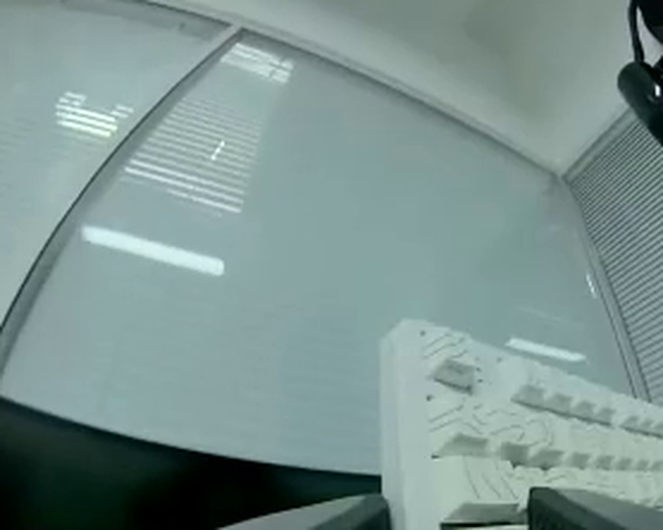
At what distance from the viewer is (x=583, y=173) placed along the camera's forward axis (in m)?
0.774

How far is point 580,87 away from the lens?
1.981 feet

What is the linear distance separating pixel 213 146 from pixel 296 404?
14.04 inches

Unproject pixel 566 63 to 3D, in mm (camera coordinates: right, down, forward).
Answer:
(425, -426, 575)

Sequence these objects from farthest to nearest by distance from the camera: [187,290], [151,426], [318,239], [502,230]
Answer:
[502,230]
[318,239]
[187,290]
[151,426]

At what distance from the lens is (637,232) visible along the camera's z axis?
61.8 centimetres

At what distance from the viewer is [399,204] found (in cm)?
55.9

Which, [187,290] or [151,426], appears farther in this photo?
[187,290]

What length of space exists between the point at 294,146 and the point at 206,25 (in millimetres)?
355

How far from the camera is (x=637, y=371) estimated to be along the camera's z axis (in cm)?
53.6

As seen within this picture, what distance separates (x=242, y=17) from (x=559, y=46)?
2.009 feet

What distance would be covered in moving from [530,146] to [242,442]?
0.838 m

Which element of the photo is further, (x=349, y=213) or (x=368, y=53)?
(x=368, y=53)

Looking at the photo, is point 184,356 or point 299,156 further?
point 299,156

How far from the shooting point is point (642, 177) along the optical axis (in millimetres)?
620

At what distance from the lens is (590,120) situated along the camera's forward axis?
2.160ft

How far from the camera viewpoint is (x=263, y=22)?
0.699 m

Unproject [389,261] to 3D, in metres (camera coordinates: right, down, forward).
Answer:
(0.078, -0.006, 0.495)

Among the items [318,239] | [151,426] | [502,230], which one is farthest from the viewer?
[502,230]

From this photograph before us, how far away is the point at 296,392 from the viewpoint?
362 mm

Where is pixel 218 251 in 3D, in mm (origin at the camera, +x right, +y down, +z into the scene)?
(-128, -16, 429)

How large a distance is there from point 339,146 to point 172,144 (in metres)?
0.242

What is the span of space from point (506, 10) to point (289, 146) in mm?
457
